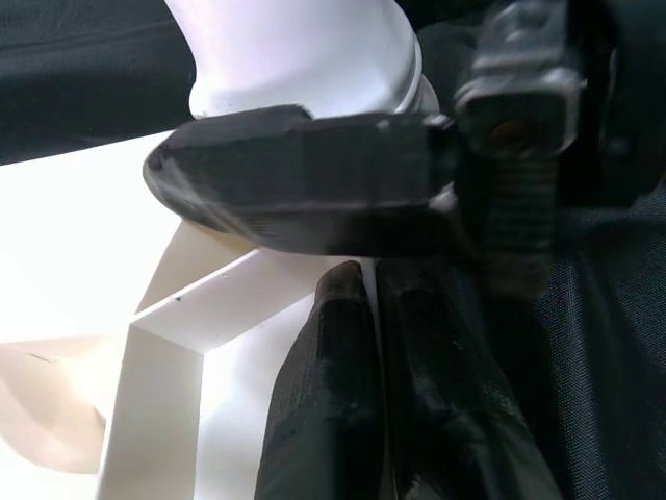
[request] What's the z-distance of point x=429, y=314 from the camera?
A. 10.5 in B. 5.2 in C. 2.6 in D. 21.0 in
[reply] C
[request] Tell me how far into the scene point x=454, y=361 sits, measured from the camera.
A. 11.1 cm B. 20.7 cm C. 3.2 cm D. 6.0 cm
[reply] D
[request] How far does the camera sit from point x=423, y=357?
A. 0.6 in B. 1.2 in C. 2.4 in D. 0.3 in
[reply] C
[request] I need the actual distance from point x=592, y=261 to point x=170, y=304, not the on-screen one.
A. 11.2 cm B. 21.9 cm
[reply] A
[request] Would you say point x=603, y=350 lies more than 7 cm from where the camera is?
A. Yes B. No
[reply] A
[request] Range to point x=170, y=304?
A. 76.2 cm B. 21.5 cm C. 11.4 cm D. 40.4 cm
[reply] C
